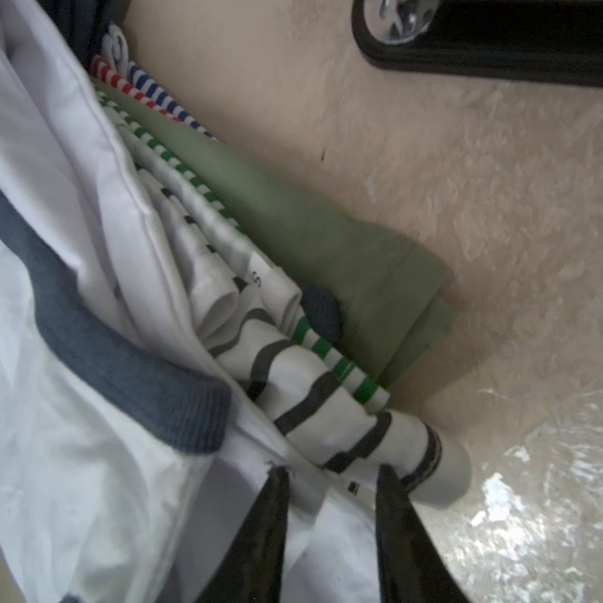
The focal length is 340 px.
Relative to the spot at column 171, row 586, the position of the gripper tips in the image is higher.
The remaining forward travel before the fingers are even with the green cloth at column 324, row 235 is 6cm.
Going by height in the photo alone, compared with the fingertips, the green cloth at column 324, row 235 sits higher.
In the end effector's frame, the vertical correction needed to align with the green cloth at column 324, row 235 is 5cm up.
